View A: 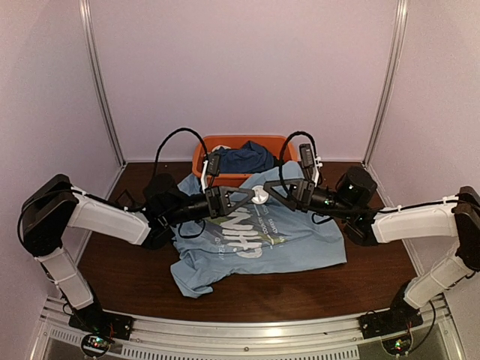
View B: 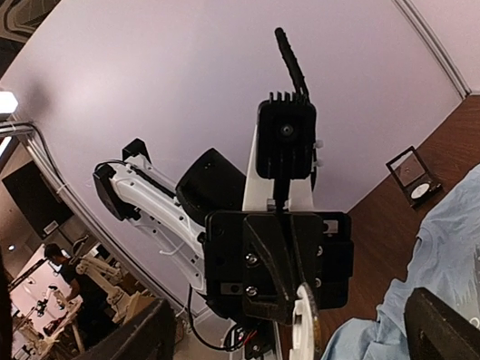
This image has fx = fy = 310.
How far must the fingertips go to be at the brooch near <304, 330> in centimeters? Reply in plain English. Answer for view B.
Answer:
I estimate 1.9 centimetres.
